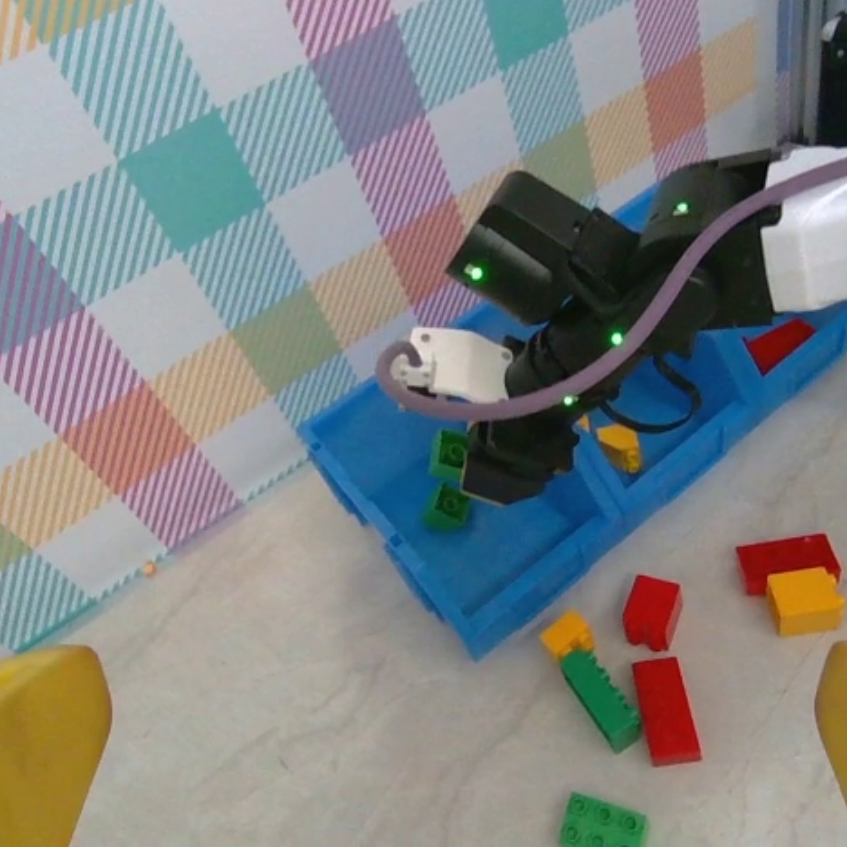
How close are the fingertips to the green brick @ (616,719), distance-wise, in millimeters?
=> 413
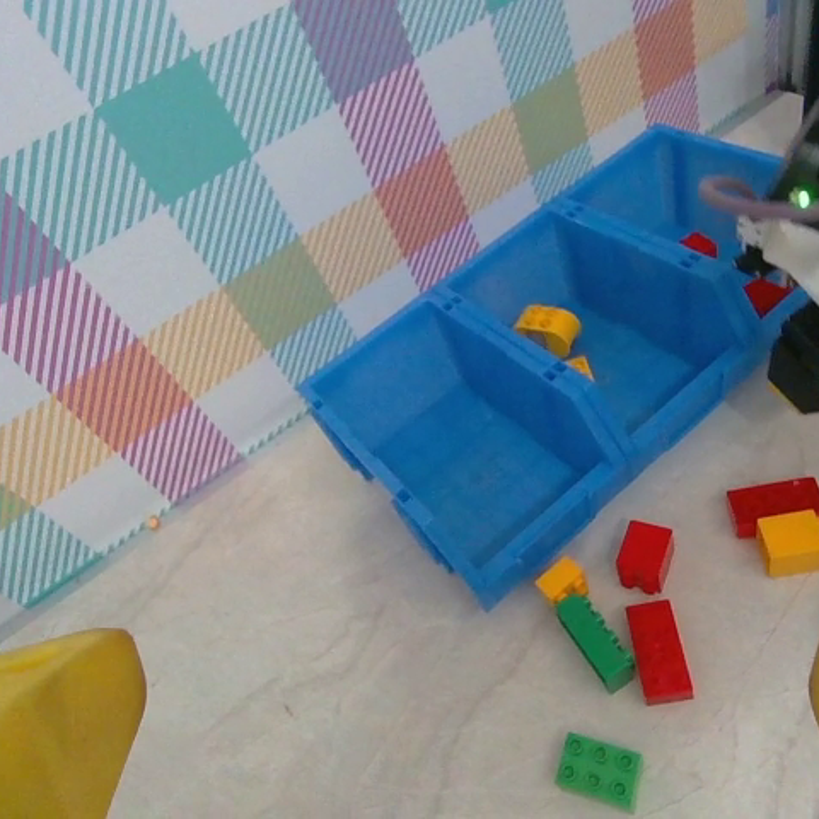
How close are the fingertips to the green brick @ (603,772), distance-wise, in millimeters?
=> 380
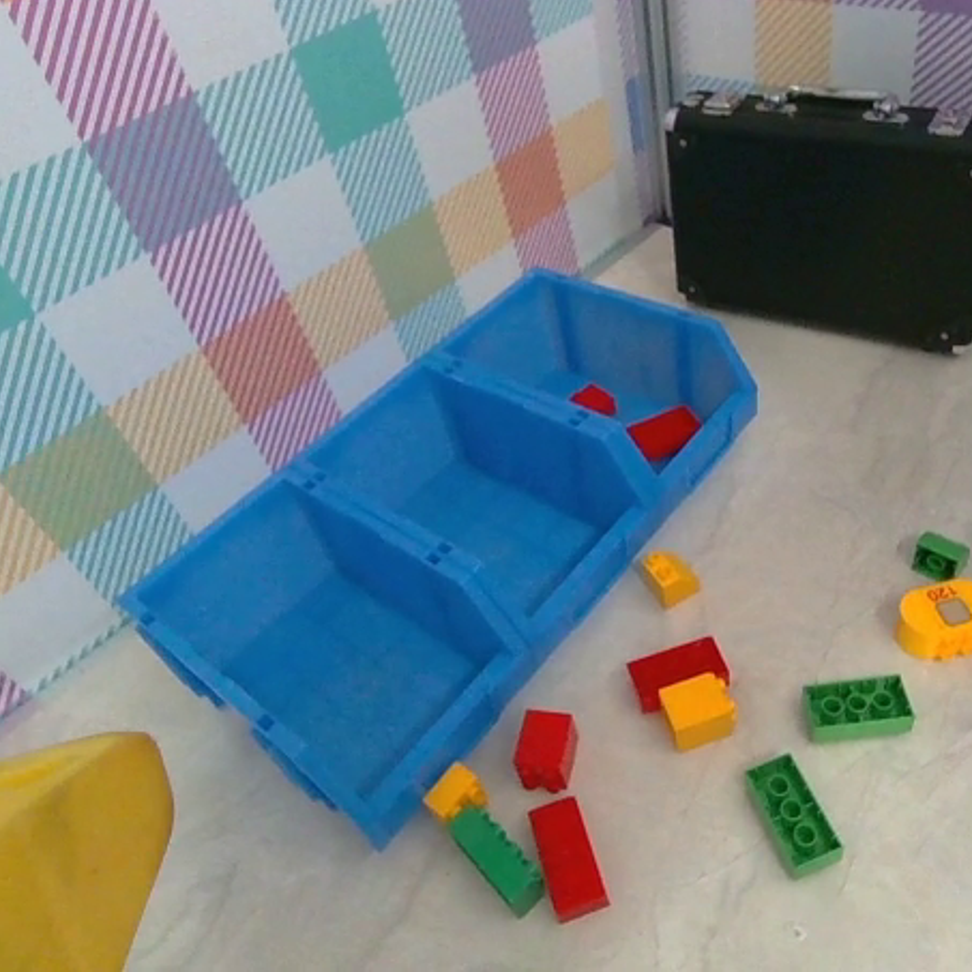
How close are the fingertips to the red lego @ (576,885), distance-wise, in millimeters?
=> 447
